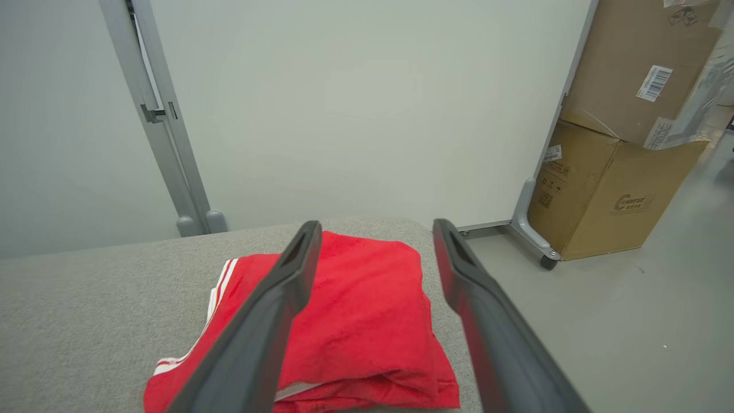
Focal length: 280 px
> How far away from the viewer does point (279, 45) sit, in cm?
~53.4 cm
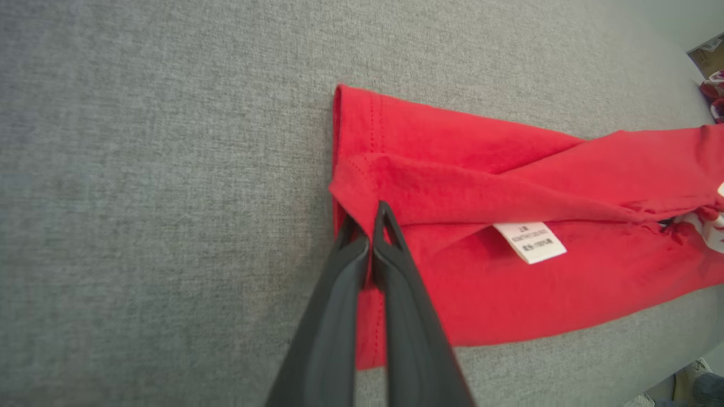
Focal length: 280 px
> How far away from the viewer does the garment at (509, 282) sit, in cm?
~14.6 cm
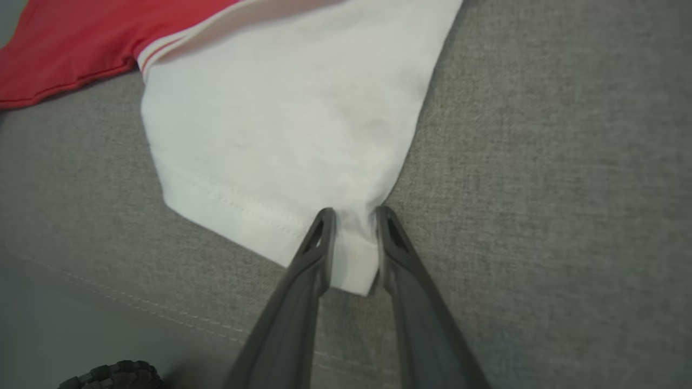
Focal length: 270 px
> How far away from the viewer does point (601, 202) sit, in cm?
~7.5 cm
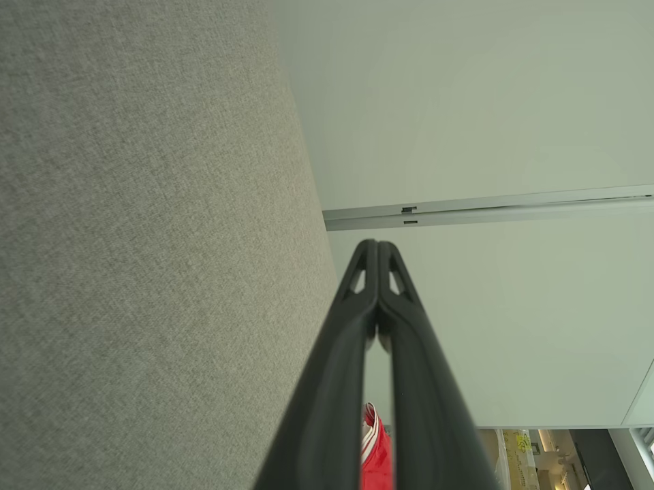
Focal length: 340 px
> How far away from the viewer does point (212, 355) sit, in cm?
~22.4 cm
